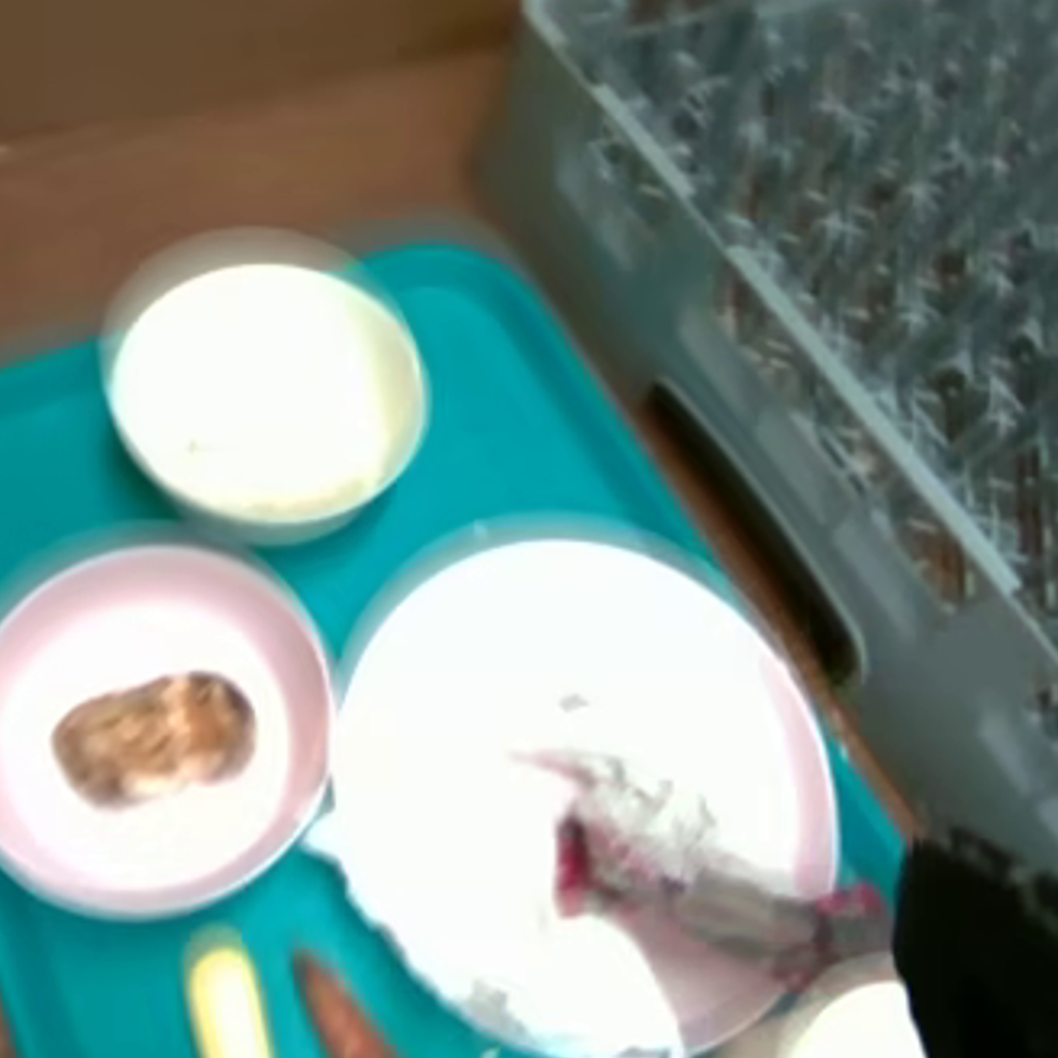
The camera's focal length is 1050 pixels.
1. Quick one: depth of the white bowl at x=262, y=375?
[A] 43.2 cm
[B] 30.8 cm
A
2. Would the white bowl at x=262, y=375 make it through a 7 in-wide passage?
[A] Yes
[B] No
A
